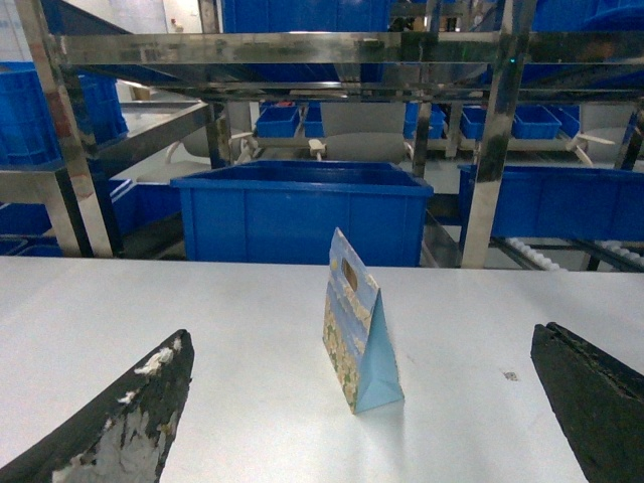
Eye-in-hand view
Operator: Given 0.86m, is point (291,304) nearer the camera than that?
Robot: yep
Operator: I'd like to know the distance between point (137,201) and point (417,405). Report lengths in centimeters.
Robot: 136.0cm
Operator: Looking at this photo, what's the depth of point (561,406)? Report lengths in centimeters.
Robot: 9.5cm
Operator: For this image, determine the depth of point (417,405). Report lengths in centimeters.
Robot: 42.3cm
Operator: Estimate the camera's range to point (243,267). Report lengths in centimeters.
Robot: 67.3cm
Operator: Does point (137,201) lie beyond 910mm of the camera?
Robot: yep
